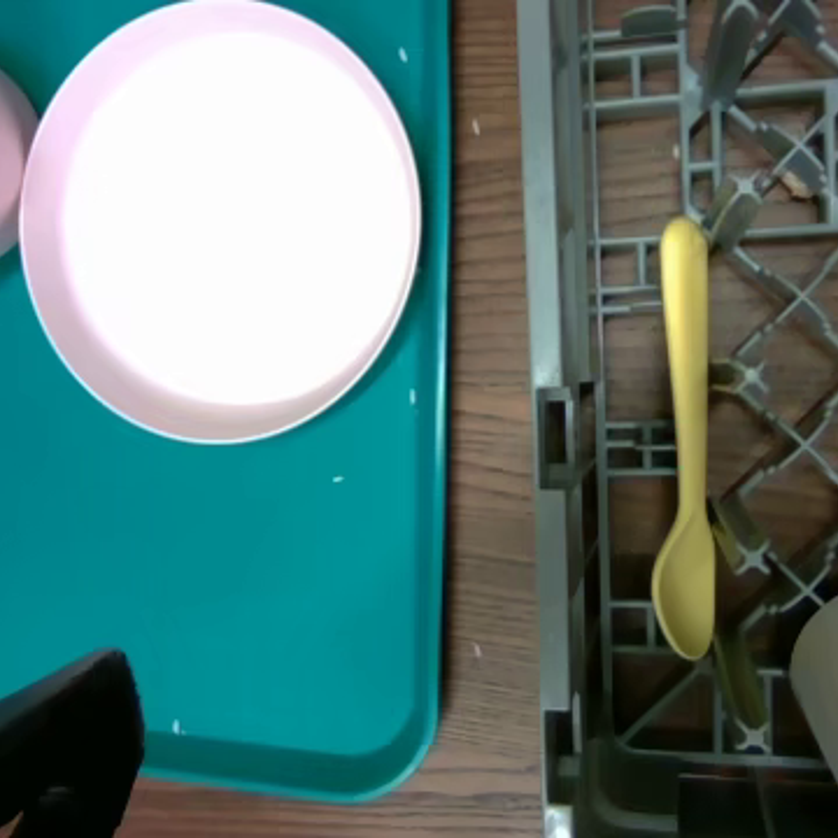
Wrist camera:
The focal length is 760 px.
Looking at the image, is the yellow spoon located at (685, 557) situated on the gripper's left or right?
right
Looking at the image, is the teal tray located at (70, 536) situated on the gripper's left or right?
left
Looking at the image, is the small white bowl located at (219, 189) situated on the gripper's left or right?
left
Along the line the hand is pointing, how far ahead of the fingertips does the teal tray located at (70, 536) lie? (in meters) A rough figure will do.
0.24
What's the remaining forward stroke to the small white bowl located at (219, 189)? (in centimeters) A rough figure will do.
27
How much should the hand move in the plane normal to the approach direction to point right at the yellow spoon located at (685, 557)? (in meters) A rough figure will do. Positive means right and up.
0.07, -0.09
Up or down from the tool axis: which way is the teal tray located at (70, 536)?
down
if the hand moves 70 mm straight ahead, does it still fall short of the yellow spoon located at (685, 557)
yes
